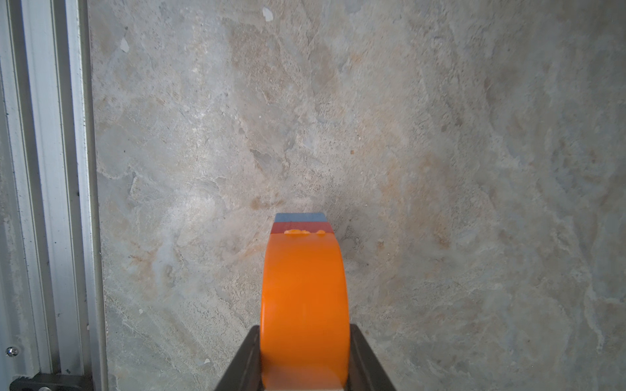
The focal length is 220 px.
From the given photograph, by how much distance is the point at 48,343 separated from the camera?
200 mm

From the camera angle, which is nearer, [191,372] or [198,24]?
[198,24]

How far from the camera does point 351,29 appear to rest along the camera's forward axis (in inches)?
7.34

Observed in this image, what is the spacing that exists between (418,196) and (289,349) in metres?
0.183

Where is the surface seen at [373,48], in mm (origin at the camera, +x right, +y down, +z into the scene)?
(49, -111, 190)

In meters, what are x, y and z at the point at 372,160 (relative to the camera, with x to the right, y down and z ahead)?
(0.053, -0.029, 0.205)

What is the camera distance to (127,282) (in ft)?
0.652

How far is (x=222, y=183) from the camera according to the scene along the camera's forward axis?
19.4 centimetres

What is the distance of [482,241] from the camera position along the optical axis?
22.8 centimetres

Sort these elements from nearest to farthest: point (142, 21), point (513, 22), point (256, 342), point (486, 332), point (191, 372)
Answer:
point (256, 342)
point (142, 21)
point (513, 22)
point (191, 372)
point (486, 332)

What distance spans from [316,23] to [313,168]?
10.6 cm

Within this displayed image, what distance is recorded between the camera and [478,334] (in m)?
0.246

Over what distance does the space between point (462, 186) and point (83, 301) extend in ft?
1.230

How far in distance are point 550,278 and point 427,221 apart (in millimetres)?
154

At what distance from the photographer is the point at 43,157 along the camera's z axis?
17.4cm

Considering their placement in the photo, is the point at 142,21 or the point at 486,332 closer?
the point at 142,21

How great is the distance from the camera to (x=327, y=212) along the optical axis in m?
0.208

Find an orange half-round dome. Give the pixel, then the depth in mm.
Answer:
(304, 292), 79 mm
